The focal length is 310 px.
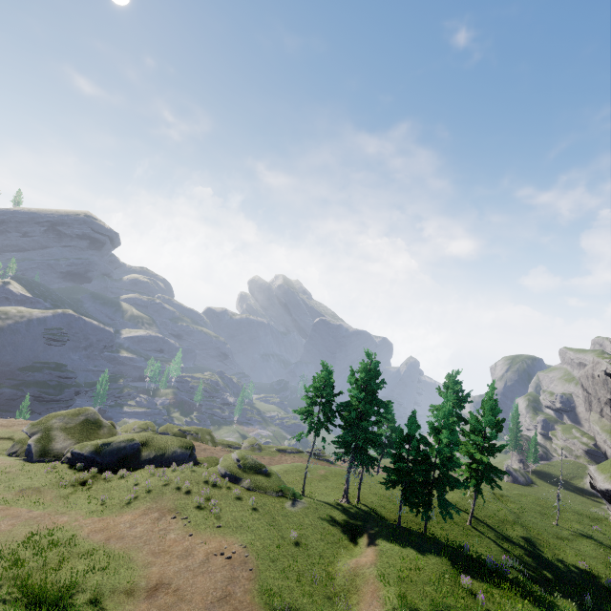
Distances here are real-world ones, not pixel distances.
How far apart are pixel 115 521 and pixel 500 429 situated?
3273 centimetres

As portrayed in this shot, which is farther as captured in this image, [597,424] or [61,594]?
[597,424]

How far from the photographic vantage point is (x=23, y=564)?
16.2m

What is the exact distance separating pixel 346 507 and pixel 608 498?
159 feet

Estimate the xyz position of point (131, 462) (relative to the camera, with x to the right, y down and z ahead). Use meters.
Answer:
(-17.21, 15.51, 30.17)

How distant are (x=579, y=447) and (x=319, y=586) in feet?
292

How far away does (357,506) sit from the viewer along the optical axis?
88.5 feet

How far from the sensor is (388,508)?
2842 cm

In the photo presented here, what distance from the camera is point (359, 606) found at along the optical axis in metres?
16.4

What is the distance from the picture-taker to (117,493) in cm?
2550

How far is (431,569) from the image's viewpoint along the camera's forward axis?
17.6 m

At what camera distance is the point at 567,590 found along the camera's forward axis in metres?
22.6

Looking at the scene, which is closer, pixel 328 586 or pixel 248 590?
pixel 248 590

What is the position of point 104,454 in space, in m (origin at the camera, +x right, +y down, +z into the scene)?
(-19.84, 14.75, 30.16)

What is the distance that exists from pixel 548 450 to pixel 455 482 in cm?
7854

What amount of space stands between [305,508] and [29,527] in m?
19.1

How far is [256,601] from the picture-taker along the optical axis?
15.9 m

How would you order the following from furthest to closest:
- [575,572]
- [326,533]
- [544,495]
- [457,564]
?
1. [544,495]
2. [575,572]
3. [326,533]
4. [457,564]

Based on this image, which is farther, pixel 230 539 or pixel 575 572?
pixel 575 572

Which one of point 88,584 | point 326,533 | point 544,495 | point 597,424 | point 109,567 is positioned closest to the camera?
point 88,584

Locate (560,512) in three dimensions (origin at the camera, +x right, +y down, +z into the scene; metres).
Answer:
(29.60, 23.95, 35.41)

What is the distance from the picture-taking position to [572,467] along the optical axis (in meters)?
70.4

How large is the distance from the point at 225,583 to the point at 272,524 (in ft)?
19.8
